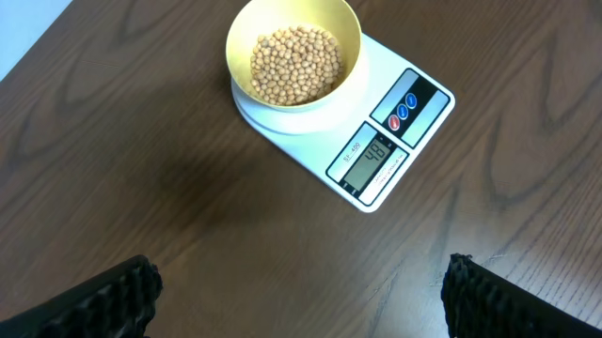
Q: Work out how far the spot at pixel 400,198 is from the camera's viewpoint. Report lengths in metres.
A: about 0.31 m
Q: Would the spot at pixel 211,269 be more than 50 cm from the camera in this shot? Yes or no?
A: no
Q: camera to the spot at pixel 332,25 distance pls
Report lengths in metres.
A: about 0.29 m
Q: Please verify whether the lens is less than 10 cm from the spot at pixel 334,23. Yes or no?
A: no
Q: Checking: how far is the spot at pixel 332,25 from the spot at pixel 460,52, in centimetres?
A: about 15 cm
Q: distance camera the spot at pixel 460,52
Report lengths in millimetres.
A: about 332 mm
